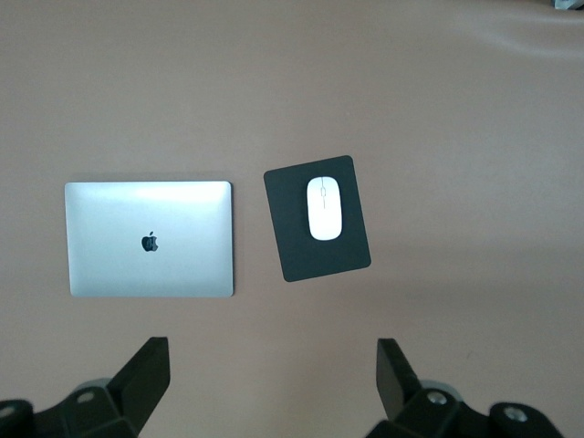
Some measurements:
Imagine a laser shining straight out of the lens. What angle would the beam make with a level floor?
87°
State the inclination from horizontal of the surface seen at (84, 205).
1°
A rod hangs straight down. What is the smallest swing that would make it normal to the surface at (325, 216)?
2°
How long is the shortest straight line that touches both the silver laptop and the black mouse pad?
2.4 in
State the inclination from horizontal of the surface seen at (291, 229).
0°
